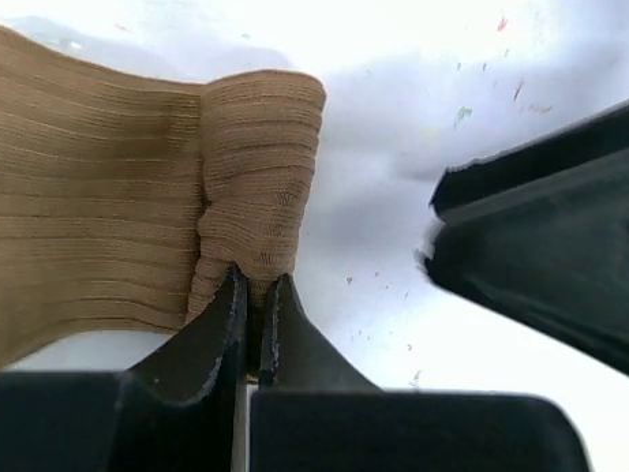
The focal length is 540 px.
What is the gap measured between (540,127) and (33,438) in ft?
0.787

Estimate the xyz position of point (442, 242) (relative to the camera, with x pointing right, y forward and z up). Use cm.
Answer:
(2.4, 10.2, -0.1)

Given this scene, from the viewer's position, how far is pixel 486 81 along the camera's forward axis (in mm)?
214

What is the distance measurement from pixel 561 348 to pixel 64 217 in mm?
234

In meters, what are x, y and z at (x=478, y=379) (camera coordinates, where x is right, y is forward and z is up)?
(0.072, 0.242, -0.064)

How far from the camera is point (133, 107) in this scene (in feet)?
0.476

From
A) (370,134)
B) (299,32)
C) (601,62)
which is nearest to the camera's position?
(299,32)

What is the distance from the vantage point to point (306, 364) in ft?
0.274

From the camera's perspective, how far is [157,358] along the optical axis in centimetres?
8.4

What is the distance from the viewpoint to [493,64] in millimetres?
214

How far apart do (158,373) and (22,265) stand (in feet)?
0.285

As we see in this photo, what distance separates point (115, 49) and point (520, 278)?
4.72 inches

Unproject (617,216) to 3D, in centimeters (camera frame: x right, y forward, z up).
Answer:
(5.2, 9.3, 0.3)

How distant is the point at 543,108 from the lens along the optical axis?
23.2cm

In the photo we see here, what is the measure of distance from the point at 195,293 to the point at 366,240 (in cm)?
7.0

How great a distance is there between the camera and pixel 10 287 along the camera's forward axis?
0.462ft

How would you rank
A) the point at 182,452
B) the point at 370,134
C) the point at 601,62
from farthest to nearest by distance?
the point at 601,62 > the point at 370,134 > the point at 182,452

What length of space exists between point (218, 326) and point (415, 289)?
0.128m

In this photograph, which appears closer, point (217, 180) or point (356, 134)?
point (217, 180)

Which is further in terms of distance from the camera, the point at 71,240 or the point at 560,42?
the point at 560,42

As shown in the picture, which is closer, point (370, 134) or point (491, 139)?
point (370, 134)

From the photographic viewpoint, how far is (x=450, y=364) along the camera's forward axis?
0.232 meters

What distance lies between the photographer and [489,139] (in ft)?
0.722
